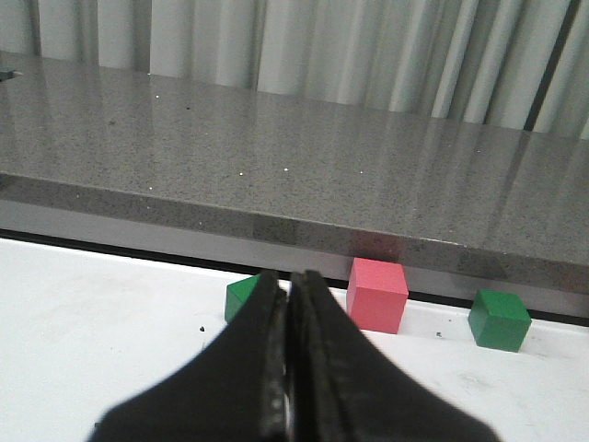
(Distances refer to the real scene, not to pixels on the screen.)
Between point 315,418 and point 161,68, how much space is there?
1165 millimetres

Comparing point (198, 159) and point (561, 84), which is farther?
point (561, 84)

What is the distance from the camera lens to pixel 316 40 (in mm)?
1101

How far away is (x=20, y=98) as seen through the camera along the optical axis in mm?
837

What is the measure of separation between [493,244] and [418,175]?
211 mm

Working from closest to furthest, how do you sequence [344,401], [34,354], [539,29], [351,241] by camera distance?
1. [344,401]
2. [34,354]
3. [351,241]
4. [539,29]

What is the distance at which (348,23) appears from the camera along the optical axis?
3.452ft

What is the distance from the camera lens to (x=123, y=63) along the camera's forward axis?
3.745 ft

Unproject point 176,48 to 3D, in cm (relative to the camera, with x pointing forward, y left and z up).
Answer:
(110.9, 29.1, 37.2)

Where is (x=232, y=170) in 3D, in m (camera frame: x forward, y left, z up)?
(0.667, 0.093, 0.044)

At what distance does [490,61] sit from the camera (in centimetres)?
107.4

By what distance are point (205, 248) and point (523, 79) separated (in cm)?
89.1

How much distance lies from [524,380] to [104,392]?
1.415 ft

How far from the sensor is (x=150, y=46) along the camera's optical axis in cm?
111.0

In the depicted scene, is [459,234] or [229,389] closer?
[229,389]

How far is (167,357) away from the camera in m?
0.462

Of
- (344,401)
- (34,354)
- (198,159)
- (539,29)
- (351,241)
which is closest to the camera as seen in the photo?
(344,401)

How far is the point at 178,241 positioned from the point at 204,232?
0.134ft

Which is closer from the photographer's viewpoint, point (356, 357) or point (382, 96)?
point (356, 357)

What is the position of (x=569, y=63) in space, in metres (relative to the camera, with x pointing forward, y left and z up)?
(1.059, -0.638, 0.318)

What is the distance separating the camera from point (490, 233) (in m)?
0.593

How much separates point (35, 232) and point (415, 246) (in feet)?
1.638

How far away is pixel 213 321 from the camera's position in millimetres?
516
